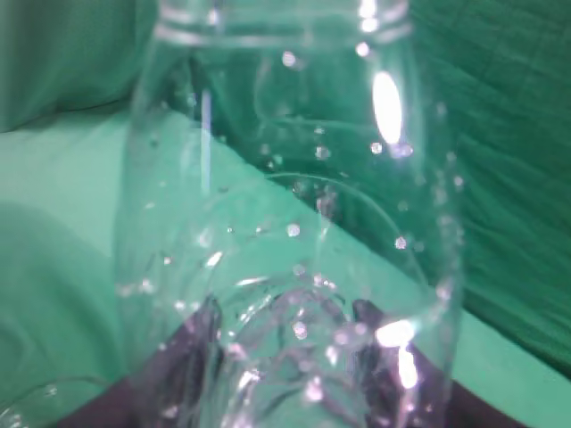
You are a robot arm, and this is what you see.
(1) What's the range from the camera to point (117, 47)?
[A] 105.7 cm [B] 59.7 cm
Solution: B
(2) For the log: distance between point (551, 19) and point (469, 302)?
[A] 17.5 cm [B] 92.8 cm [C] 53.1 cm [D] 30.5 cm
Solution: D
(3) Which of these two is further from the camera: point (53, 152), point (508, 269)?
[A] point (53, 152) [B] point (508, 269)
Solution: A
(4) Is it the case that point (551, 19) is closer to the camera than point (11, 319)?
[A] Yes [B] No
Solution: A
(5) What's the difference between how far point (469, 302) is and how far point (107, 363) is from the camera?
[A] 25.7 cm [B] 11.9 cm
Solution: B
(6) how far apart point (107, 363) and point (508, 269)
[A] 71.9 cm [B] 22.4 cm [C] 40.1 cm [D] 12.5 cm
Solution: C
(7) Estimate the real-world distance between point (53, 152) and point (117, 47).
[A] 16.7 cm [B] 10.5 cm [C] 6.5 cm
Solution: A
